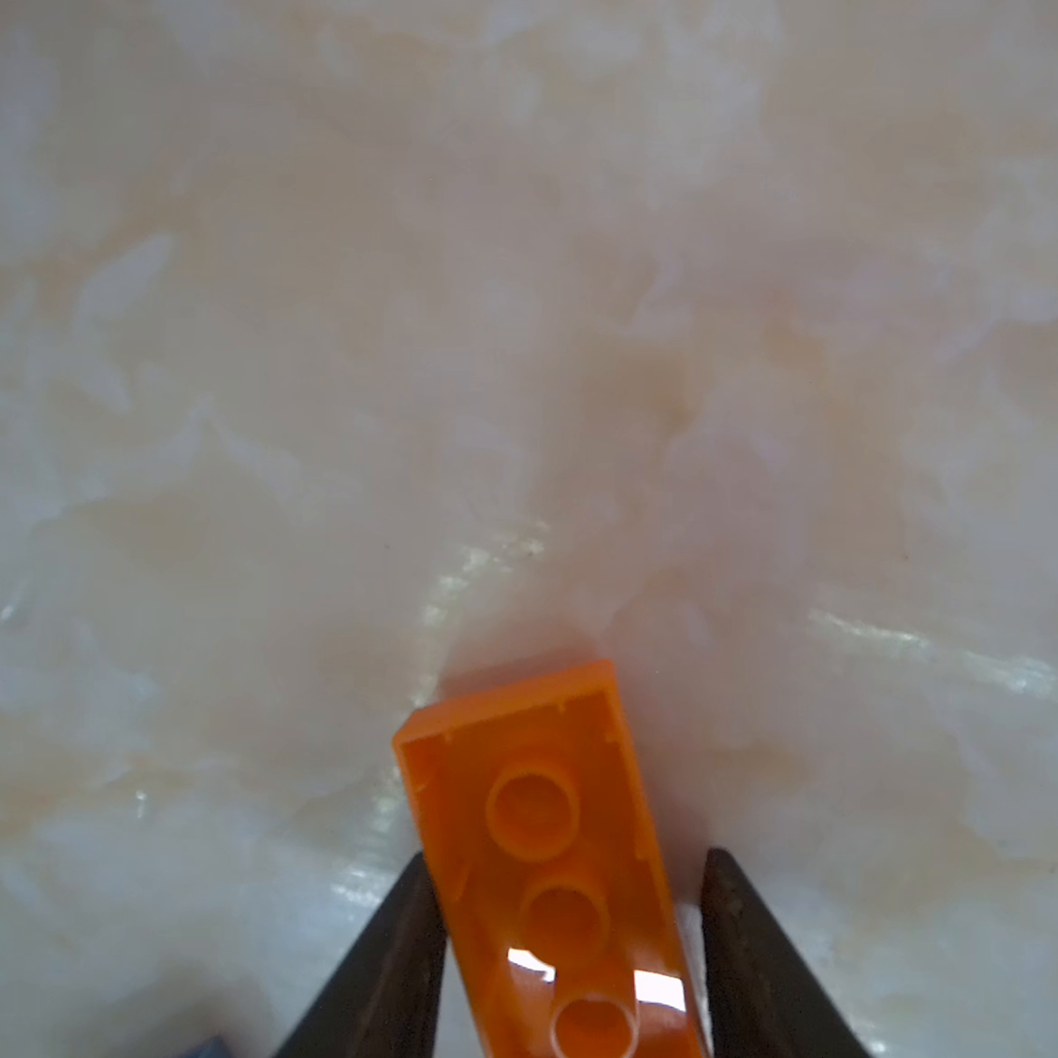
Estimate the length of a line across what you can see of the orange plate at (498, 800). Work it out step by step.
True span ~ 3.1 cm
Edge pixels: (447, 924), (662, 869)
Span in pixels = sqrt((662 - 447)**2 + (924 - 869)**2) = 222 px
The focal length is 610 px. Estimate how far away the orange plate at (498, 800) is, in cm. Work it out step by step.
Distance from the camera = focal length * true span / span in pixels = 610 * 3.1 / 222 = 8.5 cm
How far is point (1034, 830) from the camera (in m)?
0.096
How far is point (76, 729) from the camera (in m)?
0.103
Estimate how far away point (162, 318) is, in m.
0.096
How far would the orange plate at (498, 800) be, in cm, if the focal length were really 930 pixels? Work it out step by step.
Distance from the camera = focal length * true span / span in pixels = 930 * 3.1 / 222 = 13.0 cm
